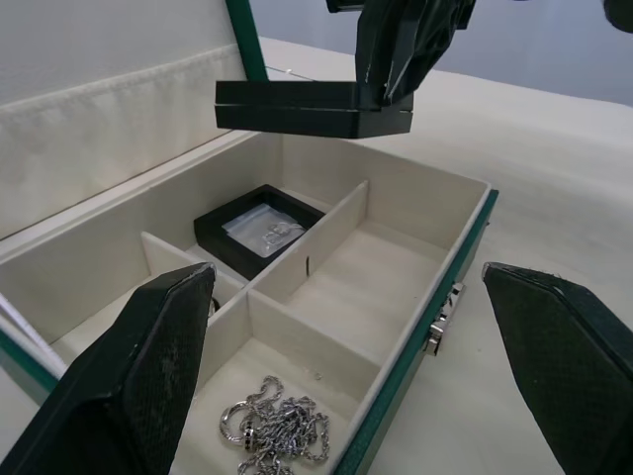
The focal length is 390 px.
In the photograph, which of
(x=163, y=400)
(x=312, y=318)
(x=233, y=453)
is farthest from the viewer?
(x=312, y=318)

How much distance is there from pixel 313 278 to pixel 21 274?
0.502 feet

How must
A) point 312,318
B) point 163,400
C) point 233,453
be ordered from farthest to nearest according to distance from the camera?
point 312,318
point 233,453
point 163,400

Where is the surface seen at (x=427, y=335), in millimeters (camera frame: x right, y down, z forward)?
(45, 38, 154)

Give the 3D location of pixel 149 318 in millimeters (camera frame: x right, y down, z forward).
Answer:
(-28, 14, 67)

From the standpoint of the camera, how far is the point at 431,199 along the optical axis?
0.257 m

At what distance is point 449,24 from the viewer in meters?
0.145

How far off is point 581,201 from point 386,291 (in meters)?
0.213

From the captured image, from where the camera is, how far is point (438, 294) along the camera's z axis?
168 mm

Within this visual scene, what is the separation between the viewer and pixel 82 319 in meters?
0.210

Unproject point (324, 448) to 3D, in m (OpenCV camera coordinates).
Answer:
(0.004, 0.089, 0.164)

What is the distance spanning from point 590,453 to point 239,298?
0.147m

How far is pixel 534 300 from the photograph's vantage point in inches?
3.09

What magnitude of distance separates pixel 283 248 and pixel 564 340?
180 mm

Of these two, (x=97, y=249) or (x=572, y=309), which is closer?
(x=572, y=309)

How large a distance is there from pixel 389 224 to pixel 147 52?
0.196 meters

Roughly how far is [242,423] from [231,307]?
0.168ft

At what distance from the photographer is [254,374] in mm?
195

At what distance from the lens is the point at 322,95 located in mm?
133

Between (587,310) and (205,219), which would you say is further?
(205,219)

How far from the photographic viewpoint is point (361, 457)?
0.117 m

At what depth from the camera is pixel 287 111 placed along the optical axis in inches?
5.61
